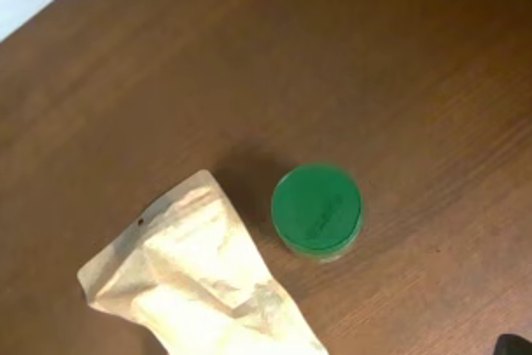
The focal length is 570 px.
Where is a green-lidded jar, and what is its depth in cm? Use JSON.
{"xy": [317, 200], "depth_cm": 41.6}
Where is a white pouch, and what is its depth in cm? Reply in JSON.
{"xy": [177, 275], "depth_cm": 47.1}
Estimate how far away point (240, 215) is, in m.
0.511
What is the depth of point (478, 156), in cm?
47.9
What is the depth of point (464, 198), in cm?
47.2
